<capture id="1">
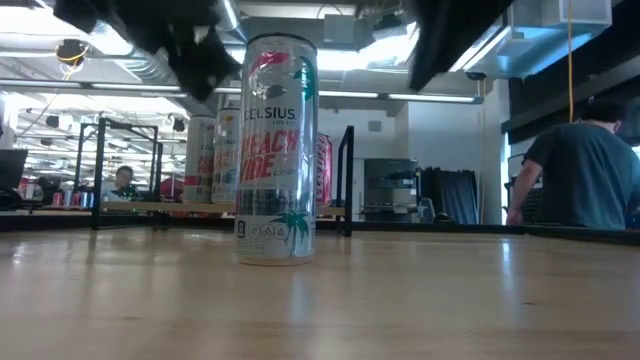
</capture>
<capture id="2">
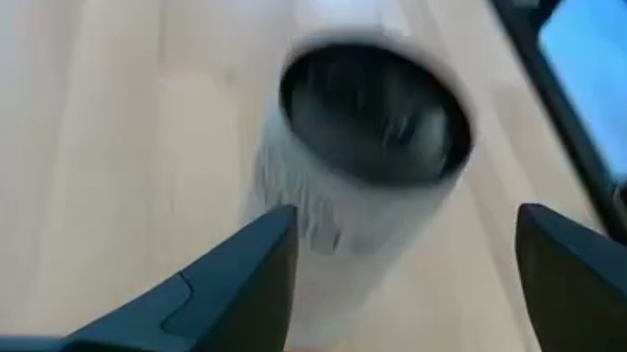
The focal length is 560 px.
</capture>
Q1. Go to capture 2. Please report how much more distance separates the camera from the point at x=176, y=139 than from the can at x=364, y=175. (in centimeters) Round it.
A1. roughly 18 cm

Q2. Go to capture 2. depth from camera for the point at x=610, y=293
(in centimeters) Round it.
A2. roughly 7 cm

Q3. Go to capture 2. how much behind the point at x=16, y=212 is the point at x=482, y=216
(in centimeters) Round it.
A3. roughly 7 cm

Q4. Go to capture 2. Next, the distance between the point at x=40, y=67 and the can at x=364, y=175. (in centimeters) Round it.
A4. roughly 26 cm

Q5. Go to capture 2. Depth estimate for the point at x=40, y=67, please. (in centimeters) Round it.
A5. roughly 32 cm

